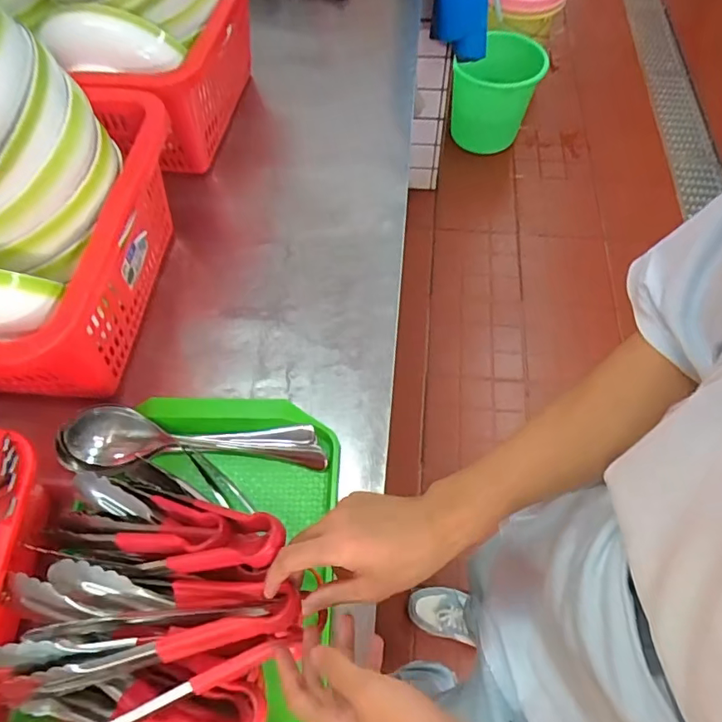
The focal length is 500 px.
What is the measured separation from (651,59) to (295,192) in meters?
2.150

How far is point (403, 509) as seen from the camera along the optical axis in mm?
392

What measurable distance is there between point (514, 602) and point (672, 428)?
266 millimetres

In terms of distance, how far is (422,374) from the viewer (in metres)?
1.455

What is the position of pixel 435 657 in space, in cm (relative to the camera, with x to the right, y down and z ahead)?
(16.7, 66.6, 112.9)

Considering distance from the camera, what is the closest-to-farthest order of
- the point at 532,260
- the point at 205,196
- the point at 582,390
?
the point at 582,390, the point at 205,196, the point at 532,260

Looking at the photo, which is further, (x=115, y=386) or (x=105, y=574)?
(x=115, y=386)

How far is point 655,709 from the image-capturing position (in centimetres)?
30.9

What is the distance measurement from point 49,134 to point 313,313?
1.185ft

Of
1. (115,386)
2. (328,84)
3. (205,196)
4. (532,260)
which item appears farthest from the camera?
(532,260)

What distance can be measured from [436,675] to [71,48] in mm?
1149

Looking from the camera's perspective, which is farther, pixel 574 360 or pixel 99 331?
pixel 574 360

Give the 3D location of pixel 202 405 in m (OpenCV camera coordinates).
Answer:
(-0.192, 0.054, 0.609)

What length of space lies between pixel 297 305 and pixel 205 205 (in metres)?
0.245

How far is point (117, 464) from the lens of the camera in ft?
1.884

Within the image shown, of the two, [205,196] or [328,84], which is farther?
[328,84]

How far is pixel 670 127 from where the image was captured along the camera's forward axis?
6.658 feet

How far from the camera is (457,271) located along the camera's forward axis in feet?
5.367

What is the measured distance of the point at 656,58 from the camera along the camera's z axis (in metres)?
2.158

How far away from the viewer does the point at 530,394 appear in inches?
59.11

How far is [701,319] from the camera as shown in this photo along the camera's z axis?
0.304m

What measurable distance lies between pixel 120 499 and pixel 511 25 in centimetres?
200.0

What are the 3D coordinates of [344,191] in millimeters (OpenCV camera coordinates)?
(-27, -288, 852)
